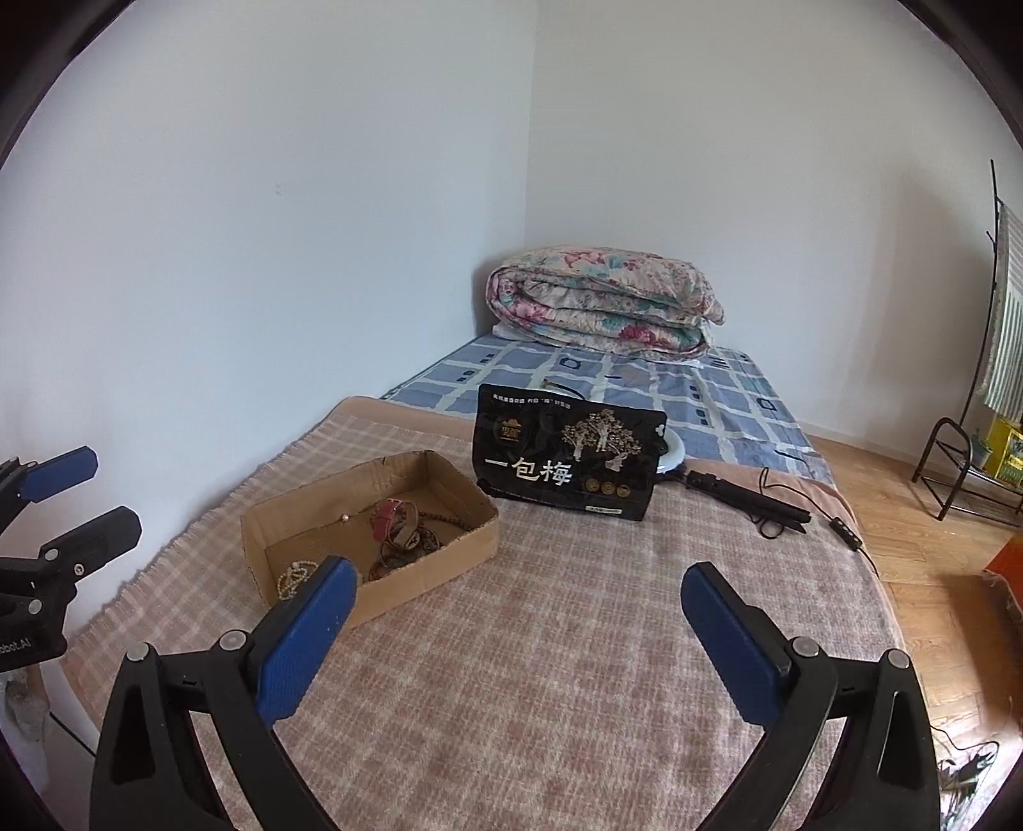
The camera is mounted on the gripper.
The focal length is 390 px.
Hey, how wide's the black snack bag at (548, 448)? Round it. approximately 14 cm
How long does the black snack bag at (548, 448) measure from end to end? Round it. approximately 24 cm
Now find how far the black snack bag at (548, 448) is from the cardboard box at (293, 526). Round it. approximately 34 cm
